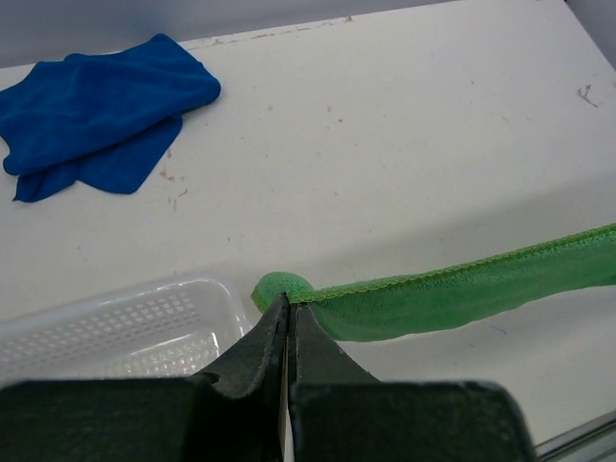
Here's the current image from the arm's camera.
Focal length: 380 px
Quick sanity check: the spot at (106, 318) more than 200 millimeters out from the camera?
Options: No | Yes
Yes
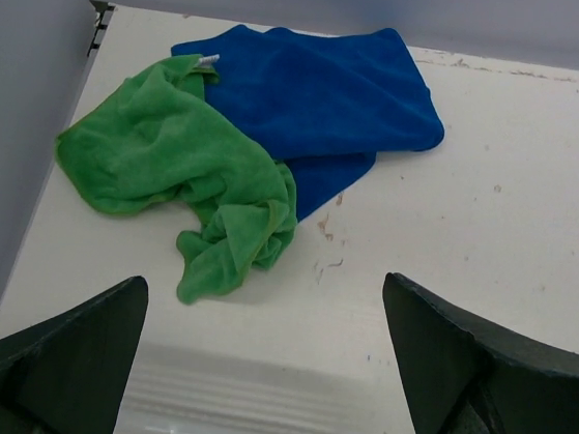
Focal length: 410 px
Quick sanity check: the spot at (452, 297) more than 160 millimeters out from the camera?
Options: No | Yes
Yes
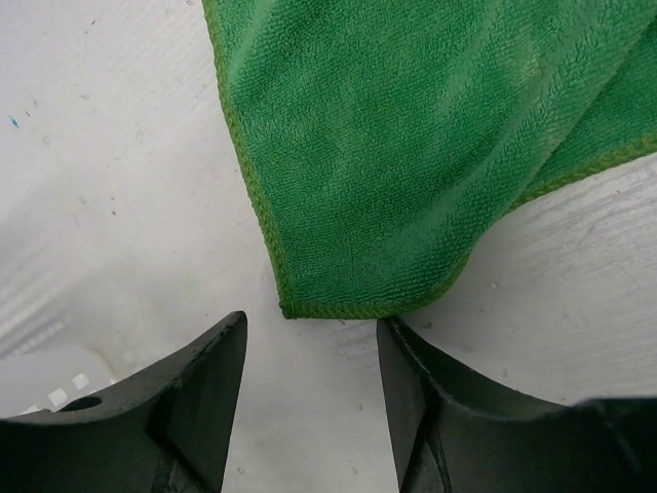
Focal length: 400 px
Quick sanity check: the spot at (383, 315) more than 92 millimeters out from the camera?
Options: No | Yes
Yes
